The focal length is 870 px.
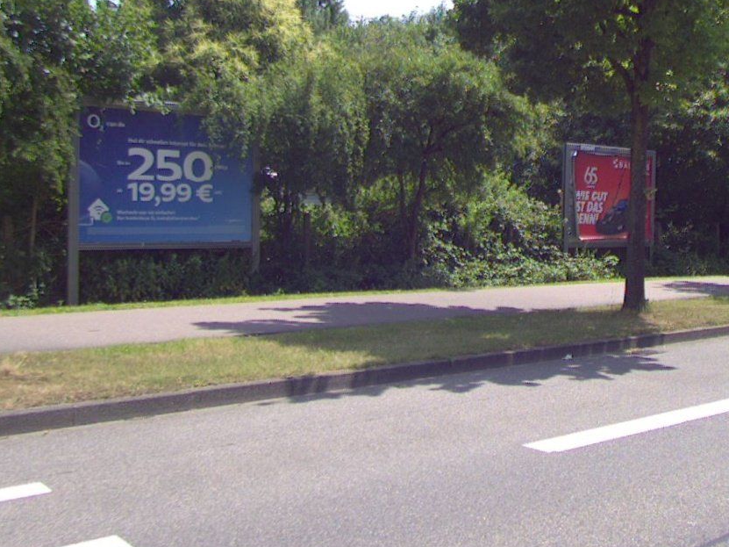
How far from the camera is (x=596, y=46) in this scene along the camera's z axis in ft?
42.6

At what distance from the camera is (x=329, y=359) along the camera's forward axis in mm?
9042

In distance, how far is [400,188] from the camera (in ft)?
66.0

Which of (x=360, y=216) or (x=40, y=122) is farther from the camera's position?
(x=360, y=216)

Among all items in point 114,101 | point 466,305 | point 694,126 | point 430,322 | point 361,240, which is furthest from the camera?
point 694,126

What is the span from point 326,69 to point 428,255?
539 cm

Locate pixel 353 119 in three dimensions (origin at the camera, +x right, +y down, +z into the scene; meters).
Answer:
(-0.20, -3.13, 18.33)

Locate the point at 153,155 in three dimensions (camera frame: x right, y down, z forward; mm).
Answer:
(-4139, -2244, 17480)

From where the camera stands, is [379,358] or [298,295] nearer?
[379,358]

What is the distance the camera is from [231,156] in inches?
721

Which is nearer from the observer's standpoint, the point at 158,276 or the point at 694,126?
the point at 158,276

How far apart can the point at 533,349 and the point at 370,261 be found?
9.55 metres

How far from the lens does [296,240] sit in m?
22.7

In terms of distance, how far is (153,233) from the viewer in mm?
17571

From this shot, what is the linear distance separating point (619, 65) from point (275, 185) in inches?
327

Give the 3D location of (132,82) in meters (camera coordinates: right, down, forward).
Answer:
(-4.53, -3.59, 17.24)

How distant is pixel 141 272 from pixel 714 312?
1060 centimetres

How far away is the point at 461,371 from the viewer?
9.32m

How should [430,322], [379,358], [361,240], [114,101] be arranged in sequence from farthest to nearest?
[361,240]
[114,101]
[430,322]
[379,358]

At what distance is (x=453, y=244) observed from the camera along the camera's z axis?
72.1 feet

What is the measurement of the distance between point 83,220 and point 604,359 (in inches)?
424

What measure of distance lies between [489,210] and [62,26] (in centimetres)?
1160

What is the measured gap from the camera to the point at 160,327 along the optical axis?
1149 cm
